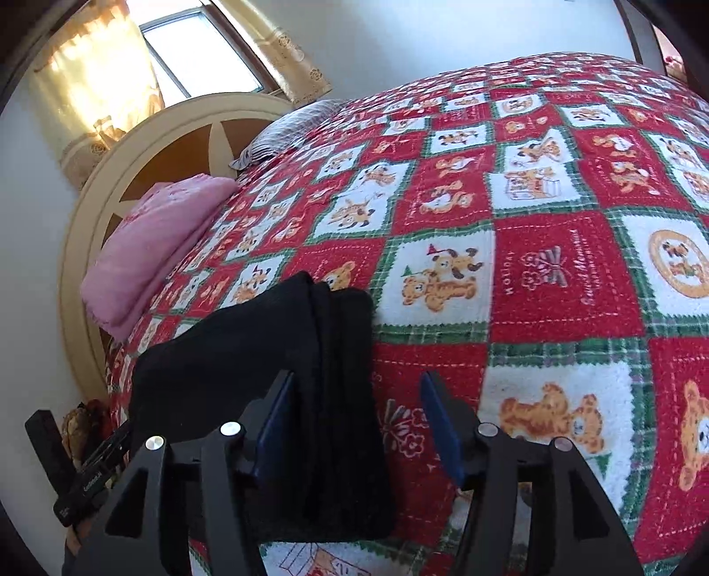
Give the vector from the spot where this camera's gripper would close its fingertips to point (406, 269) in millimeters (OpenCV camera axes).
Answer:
(31, -60, 46)

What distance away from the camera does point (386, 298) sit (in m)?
0.168

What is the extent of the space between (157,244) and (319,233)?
54.8 centimetres

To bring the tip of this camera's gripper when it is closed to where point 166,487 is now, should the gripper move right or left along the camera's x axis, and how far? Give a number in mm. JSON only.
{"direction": "left", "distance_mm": 52}

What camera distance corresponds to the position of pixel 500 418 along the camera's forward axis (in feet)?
0.308

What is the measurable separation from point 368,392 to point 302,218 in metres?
0.249

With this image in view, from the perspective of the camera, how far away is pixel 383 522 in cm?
8.6

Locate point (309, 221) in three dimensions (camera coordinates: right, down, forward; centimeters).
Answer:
(-5.4, -9.4, 29.4)

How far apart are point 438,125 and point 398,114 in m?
0.143

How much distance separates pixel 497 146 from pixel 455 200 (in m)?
0.113

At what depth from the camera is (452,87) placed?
19.04 inches

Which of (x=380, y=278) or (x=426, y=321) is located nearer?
(x=426, y=321)

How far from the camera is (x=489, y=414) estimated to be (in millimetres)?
97

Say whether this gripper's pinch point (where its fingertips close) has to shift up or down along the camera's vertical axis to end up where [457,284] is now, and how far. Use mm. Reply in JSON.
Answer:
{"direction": "up", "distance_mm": 48}

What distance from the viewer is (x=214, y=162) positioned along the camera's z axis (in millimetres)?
1005

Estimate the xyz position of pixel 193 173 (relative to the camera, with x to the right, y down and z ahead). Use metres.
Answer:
(-0.716, -0.576, 0.935)

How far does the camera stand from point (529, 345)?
105mm

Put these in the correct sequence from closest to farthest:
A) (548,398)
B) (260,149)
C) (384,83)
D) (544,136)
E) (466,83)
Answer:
(548,398)
(544,136)
(466,83)
(260,149)
(384,83)

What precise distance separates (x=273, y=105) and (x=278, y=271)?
1.502 metres

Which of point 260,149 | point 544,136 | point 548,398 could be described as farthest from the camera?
point 260,149

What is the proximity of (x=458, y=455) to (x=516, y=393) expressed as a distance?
0.049m

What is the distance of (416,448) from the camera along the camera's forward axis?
0.343ft

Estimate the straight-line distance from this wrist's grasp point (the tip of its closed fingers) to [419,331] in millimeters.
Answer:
41

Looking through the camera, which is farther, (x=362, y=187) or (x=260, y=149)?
(x=260, y=149)

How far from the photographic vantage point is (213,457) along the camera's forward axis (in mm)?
60

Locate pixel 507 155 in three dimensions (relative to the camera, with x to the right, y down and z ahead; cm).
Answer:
(14.5, -14.5, 20.6)

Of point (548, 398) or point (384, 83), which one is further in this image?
point (384, 83)
